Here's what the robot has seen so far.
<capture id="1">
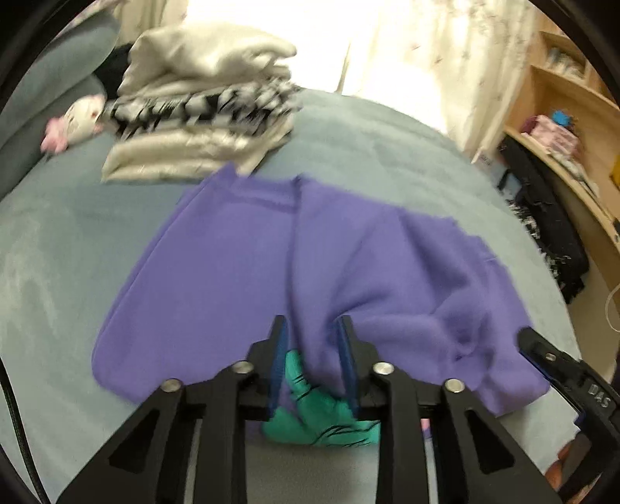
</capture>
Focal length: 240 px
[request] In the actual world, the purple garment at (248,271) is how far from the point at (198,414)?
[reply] approx 13.3cm
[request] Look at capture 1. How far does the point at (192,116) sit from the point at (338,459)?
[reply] It comes to 37.9cm.
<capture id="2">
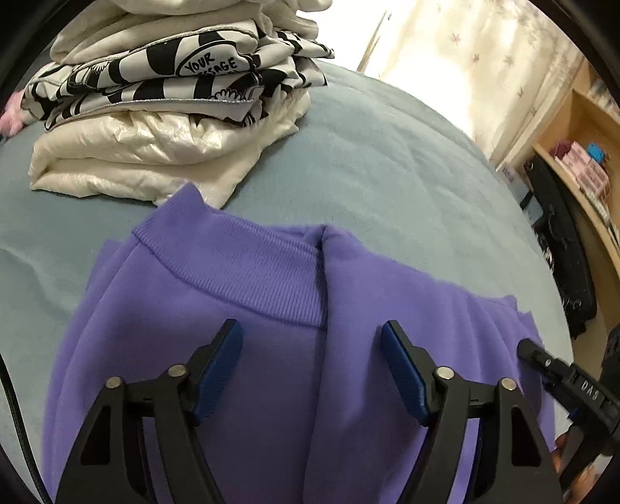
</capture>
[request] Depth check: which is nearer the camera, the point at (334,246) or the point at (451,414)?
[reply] The point at (451,414), I think.
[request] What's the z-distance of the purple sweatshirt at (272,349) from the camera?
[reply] Maybe 10.7cm.
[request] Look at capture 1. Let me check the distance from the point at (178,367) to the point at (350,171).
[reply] ~36.5cm
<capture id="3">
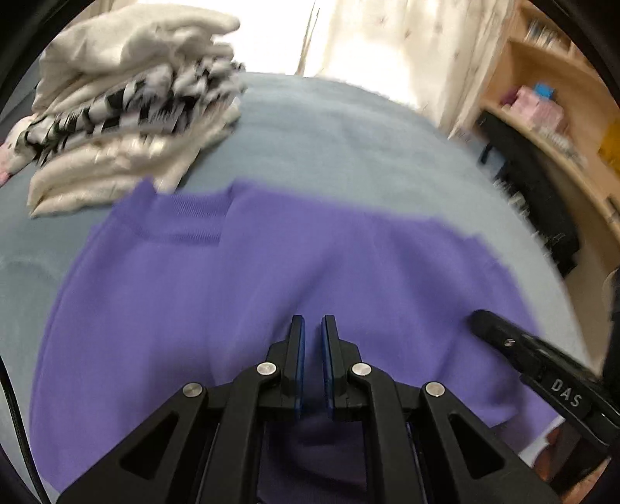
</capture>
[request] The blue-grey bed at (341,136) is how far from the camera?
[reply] The blue-grey bed at (341,136) sits about 36.9cm away.
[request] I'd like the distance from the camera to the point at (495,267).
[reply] 20.6cm or so.
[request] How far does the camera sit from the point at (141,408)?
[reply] It's 7.4cm away.
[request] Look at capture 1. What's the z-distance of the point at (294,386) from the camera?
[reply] 12.6cm from the camera.
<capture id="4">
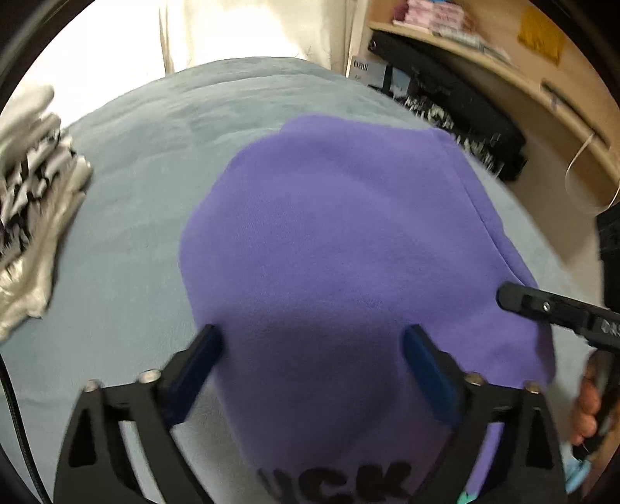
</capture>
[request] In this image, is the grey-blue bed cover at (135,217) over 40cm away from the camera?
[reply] Nope
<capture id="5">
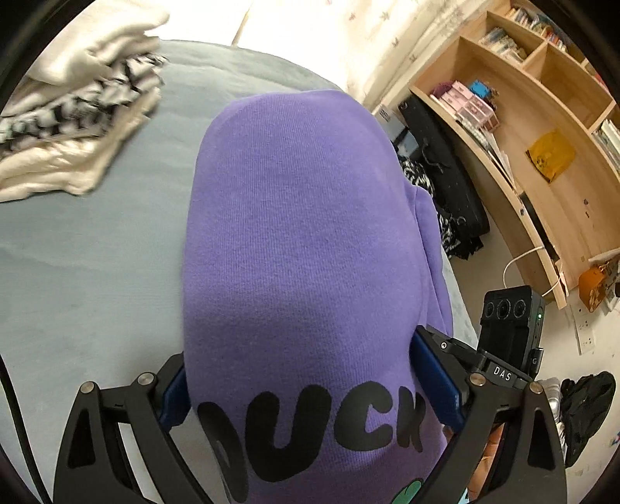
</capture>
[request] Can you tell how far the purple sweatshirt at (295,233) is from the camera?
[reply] I'd estimate 8.2cm.
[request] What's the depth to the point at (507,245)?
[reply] Roughly 81.2cm.
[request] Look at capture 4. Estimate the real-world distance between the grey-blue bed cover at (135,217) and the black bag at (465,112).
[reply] Around 92.3cm.
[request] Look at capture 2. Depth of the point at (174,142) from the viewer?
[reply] Its depth is about 12.6cm.
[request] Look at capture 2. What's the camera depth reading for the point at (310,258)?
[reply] The depth is 13.9cm.
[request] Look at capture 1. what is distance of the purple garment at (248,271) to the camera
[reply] The camera is 18.6cm from the purple garment at (248,271).
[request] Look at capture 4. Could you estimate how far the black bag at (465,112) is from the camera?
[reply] 55.8cm from the camera.
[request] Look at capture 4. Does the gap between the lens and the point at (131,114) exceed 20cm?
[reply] Yep
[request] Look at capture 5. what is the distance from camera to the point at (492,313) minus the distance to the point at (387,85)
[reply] Around -75.1cm, I think.
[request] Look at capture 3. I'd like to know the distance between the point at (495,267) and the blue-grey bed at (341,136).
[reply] 31.6cm or so.
